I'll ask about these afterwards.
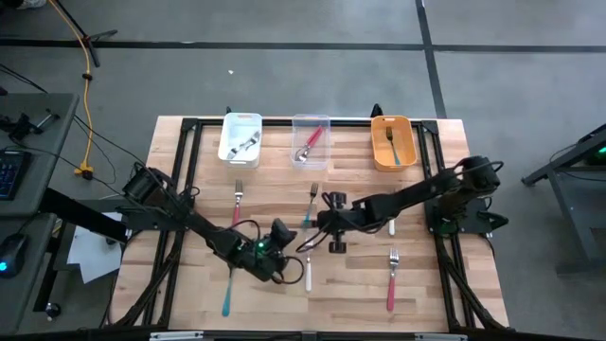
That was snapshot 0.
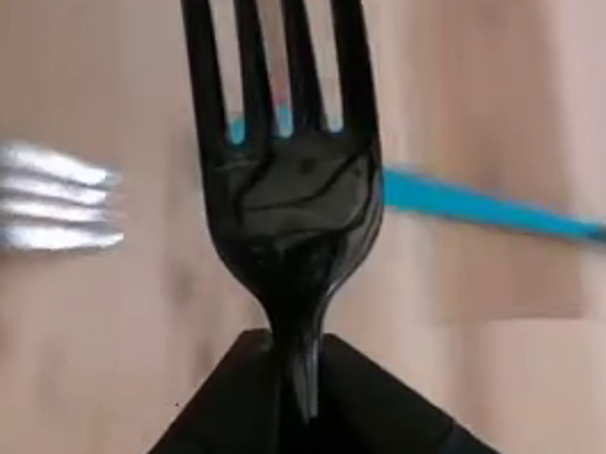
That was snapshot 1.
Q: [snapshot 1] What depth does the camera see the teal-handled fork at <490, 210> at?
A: 19.5 centimetres
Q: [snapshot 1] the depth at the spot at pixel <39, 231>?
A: 16.7 centimetres
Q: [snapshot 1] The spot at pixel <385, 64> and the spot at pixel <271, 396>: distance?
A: 13.2 centimetres
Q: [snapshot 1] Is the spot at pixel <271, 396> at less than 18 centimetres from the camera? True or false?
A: true
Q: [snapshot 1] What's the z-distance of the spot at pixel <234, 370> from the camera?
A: 8.9 centimetres
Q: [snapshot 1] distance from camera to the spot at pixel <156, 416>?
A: 16.5 centimetres
